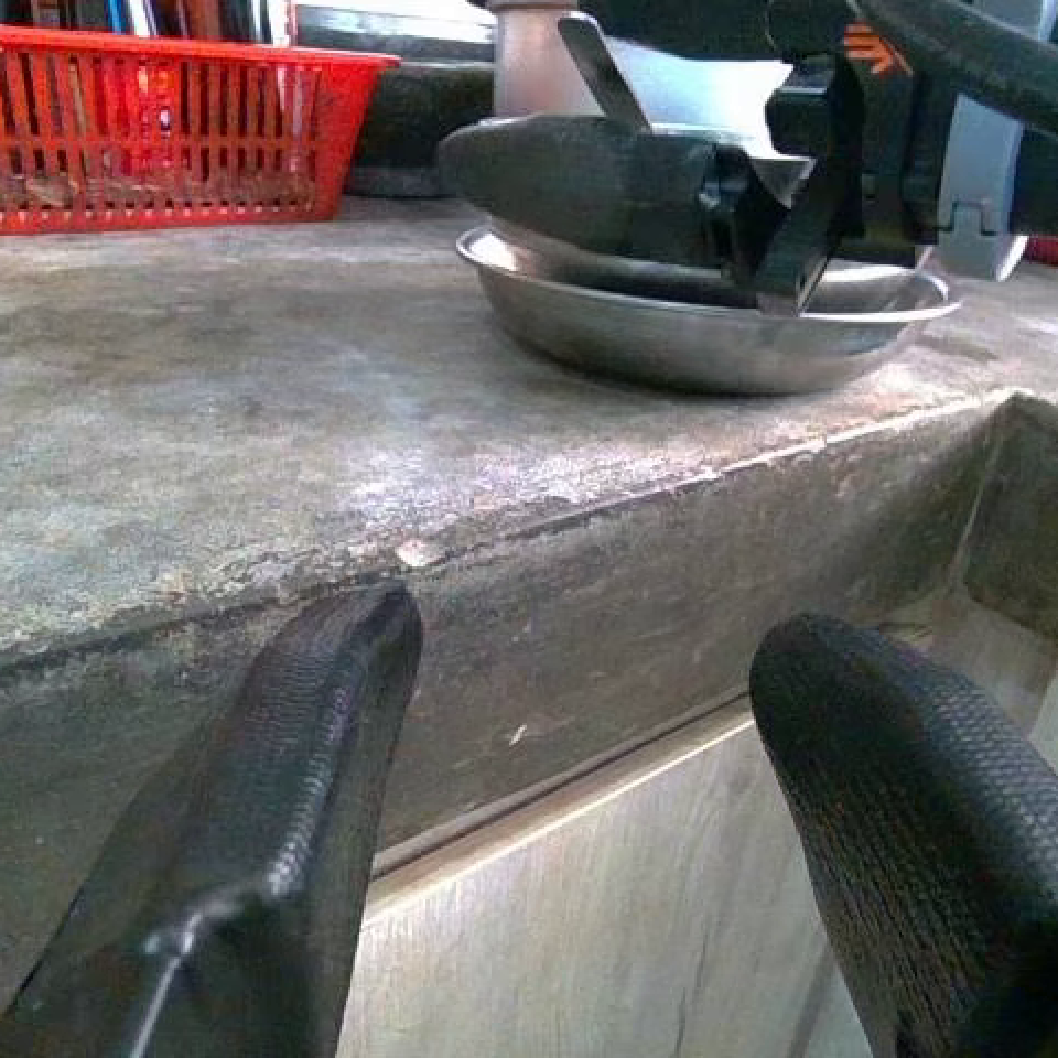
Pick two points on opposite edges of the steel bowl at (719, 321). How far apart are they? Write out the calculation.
Real span ≈ 12.7 cm
Opposite edges: (487, 299), (908, 339)
Span in the image = √((908 − 487)² + (339 − 299)²) = 423 px
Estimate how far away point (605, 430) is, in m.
0.237
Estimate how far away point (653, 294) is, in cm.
25.0
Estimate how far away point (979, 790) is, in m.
0.065
